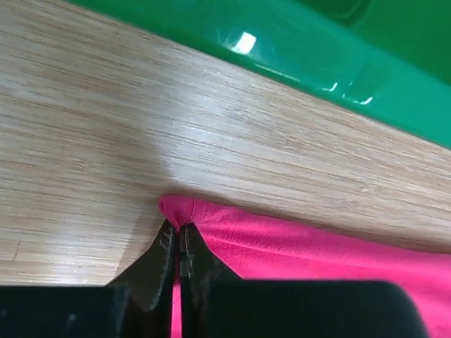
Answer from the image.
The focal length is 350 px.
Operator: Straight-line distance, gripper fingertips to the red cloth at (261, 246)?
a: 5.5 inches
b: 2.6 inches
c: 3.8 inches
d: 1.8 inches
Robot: d: 1.8 inches
